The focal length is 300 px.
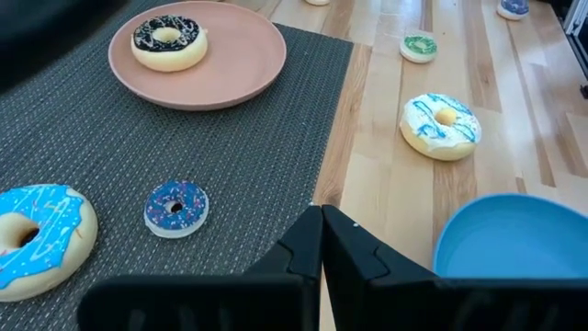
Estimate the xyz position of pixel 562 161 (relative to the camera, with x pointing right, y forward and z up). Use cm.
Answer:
(30.3, 33.5, 0.8)

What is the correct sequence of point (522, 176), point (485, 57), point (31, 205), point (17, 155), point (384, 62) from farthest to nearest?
1. point (485, 57)
2. point (384, 62)
3. point (522, 176)
4. point (17, 155)
5. point (31, 205)

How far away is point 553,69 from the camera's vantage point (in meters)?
0.442

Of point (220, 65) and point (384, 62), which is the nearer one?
point (220, 65)

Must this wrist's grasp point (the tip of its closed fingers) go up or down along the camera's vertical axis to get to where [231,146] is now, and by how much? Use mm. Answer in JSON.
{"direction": "up", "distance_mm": 41}

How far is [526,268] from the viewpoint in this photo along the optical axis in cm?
24.9

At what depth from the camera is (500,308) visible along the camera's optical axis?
3.5cm

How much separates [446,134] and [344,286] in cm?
26.9

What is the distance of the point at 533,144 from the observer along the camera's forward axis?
1.131 feet

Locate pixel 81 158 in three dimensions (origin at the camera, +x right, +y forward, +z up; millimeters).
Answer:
(-196, 269, 9)

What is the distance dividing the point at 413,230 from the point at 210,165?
195mm

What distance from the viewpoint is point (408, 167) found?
0.304 meters

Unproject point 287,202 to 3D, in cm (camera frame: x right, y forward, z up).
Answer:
(-0.8, 26.6, -3.0)

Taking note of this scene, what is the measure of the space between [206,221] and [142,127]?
0.126 metres

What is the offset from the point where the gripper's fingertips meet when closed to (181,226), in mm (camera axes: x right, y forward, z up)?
(-98, 117, -25)

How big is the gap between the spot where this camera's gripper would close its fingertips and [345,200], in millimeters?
168

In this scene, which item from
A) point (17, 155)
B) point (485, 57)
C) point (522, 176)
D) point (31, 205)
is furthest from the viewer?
point (485, 57)

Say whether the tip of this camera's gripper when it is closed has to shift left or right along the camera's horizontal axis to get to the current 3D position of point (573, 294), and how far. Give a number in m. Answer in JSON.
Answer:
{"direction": "right", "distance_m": 0.023}

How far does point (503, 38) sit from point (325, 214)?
1.801ft

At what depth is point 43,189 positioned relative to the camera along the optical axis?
0.218 metres

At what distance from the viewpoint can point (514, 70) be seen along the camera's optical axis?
1.408 ft

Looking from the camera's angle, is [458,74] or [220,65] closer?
[220,65]

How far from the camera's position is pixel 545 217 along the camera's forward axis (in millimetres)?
264

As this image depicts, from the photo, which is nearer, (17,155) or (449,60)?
(17,155)

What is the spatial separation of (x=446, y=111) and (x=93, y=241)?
34.7 cm

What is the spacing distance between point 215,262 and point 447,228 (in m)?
0.187

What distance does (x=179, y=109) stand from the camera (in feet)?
1.035
